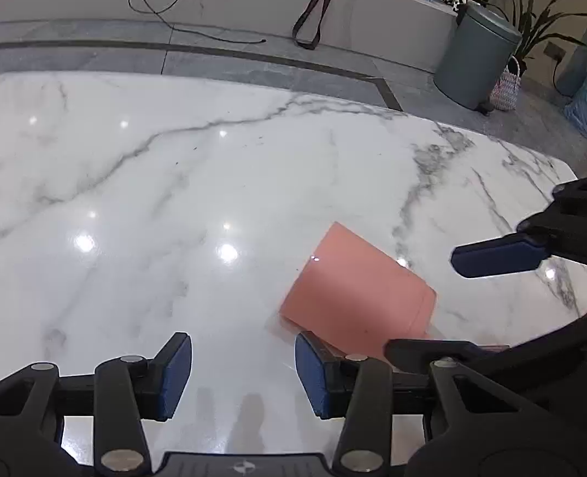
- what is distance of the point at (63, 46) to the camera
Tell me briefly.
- From the lens, the point at (63, 46) is about 1083 mm away.
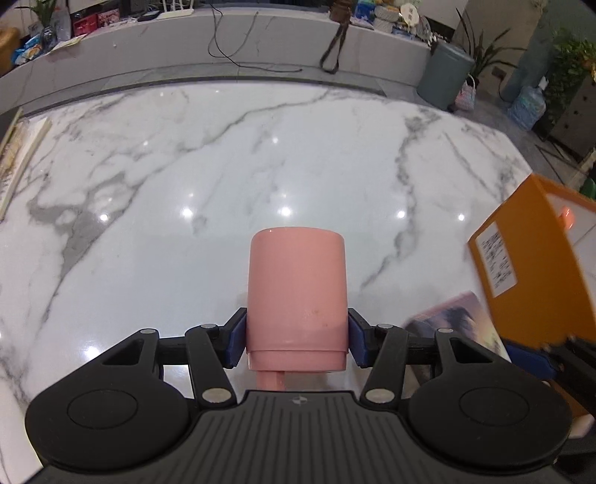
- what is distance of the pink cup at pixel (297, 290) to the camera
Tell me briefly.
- From the lens, the pink cup at pixel (297, 290) is about 120 mm away.
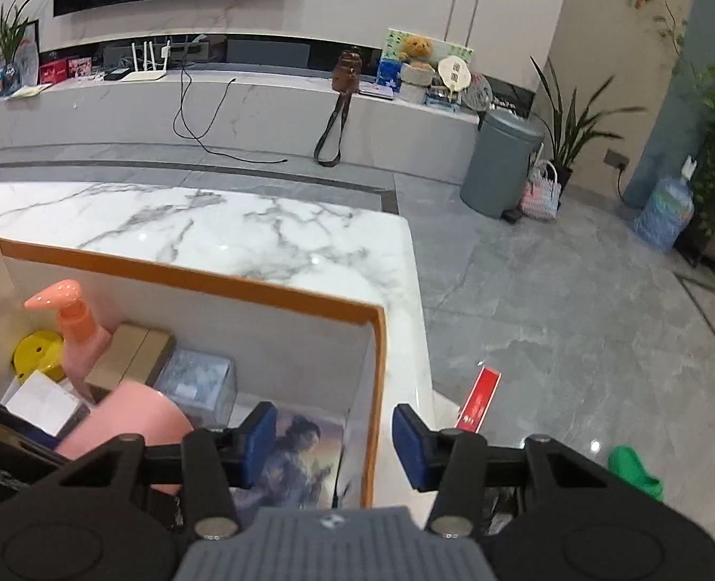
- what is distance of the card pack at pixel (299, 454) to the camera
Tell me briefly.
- From the lens, the card pack at pixel (299, 454) is about 231 mm away.
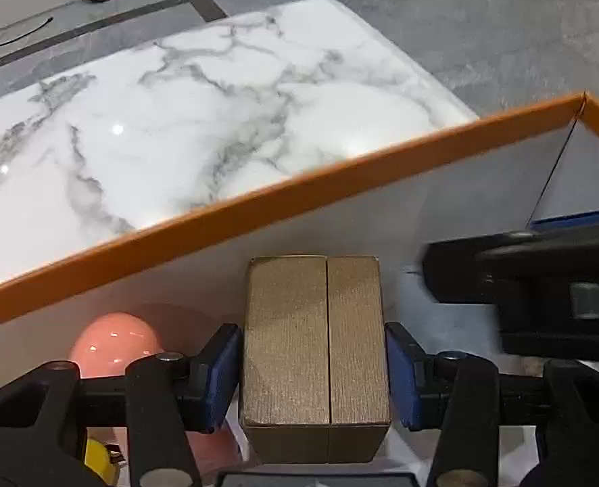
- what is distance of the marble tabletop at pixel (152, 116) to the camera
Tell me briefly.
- From the lens, the marble tabletop at pixel (152, 116) is about 346 mm away.
